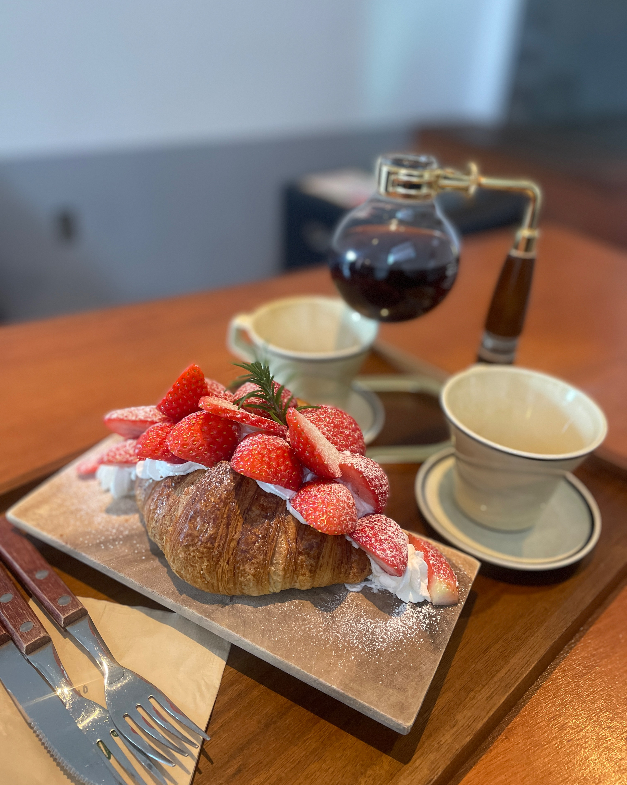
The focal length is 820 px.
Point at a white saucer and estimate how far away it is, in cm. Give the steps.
Location: (511, 548)
Endpoints: (417, 499), (596, 541)
Size in pixels = sqrt((596 - 417)**2 + (541 - 499)**2) = 184 px
Actual size ~ 11.2 cm
Depth = focal length * actual size / size in pixels = 820 * 11.2 / 184 = 49.9 cm
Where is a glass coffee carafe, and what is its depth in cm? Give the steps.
Location: (426, 250)
Endpoints: (347, 214), (528, 294)
Size in pixels = sqrt((528 - 347)**2 + (294 - 214)**2) = 198 px
Actual size ~ 12.7 cm
Depth = focal length * actual size / size in pixels = 820 * 12.7 / 198 = 52.6 cm
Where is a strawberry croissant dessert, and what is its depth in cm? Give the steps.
Location: (262, 491)
Endpoints: (105, 422), (457, 586)
Size in pixels = sqrt((457 - 105)**2 + (586 - 422)**2) = 388 px
Actual size ~ 19.9 cm
Depth = focal length * actual size / size in pixels = 820 * 19.9 / 388 = 42.1 cm
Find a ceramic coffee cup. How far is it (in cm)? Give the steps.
Location: (515, 440)
Endpoints: (486, 525), (539, 373)
Size in pixels = sqrt((539 - 486)**2 + (525 - 373)**2) = 161 px
Actual size ~ 9.9 cm
Depth = focal length * actual size / size in pixels = 820 * 9.9 / 161 = 50.4 cm
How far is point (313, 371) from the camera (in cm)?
54.5
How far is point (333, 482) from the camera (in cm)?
42.2
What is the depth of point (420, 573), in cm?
42.2
